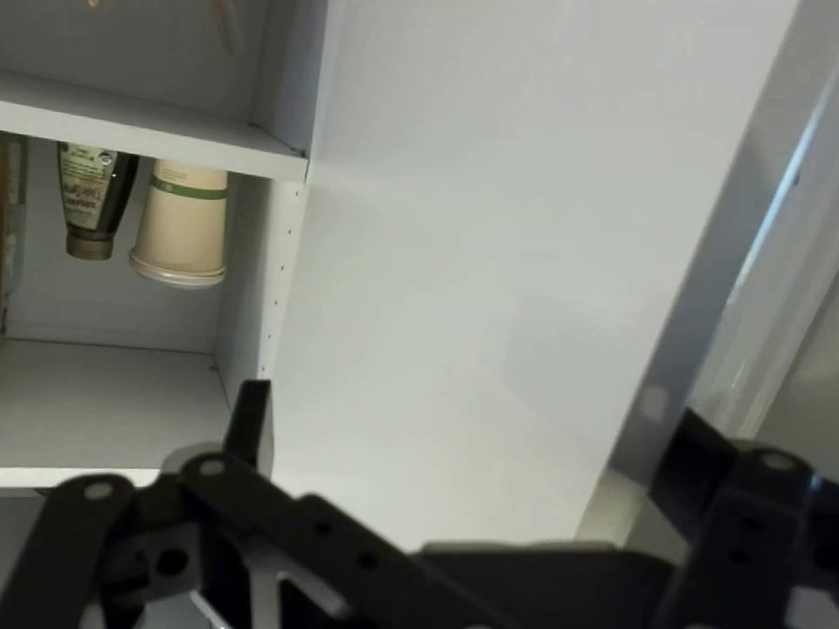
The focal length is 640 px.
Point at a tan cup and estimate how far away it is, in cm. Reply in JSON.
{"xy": [178, 243], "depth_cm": 56.5}
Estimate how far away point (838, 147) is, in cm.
101.0
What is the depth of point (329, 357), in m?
0.41
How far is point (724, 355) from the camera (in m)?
1.17
